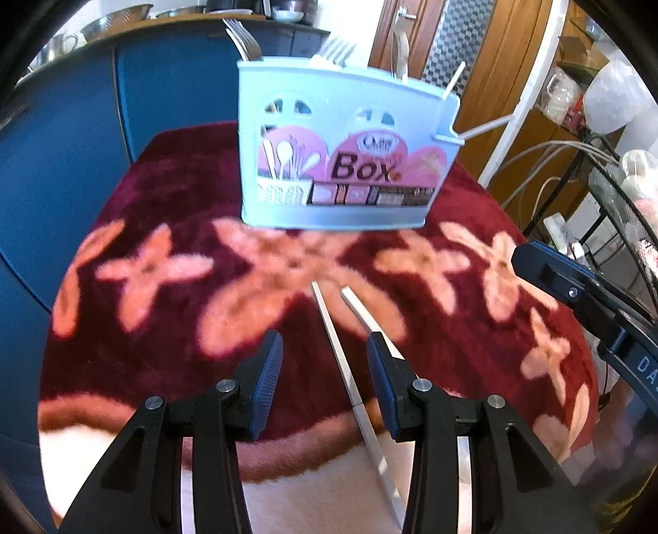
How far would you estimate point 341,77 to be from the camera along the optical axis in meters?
0.125

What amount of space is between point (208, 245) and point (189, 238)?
0.068 ft

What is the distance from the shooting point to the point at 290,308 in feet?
0.547

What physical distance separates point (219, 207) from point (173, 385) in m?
0.168

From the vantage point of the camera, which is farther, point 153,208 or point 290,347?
point 153,208

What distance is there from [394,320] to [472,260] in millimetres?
131

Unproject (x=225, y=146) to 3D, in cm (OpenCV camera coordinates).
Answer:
(-14.5, -17.8, 30.2)

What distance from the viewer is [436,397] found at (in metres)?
0.070

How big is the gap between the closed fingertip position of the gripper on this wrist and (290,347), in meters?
0.032

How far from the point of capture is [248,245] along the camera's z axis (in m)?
0.196

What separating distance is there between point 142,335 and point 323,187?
17.3 centimetres

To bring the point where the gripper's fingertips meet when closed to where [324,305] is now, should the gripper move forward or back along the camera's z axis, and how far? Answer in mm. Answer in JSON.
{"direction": "forward", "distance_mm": 39}

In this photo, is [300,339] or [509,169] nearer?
[300,339]

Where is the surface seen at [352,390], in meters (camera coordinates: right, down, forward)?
(0.014, 0.068, 0.136)

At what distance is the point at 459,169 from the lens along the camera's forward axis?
39.7cm

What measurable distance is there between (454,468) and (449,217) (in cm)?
29.4

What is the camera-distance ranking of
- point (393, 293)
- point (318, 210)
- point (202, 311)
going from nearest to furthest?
point (202, 311), point (393, 293), point (318, 210)

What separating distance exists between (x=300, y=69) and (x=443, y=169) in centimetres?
15.3

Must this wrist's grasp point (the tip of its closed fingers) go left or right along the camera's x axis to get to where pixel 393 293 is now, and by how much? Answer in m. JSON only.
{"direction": "right", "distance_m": 0.050}

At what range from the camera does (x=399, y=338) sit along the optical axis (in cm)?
16.4

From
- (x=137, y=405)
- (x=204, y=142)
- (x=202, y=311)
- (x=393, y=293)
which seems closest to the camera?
(x=137, y=405)

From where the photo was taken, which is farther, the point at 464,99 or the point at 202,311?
the point at 464,99

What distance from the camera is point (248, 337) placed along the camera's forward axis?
14.8 cm

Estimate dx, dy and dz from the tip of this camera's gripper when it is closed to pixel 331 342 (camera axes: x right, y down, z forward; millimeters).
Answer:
(2, 8, 23)

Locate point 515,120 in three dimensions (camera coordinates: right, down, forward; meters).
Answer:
(1.085, -0.887, 0.956)

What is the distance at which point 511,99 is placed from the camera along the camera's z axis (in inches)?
34.71

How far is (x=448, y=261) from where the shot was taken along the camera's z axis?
226mm
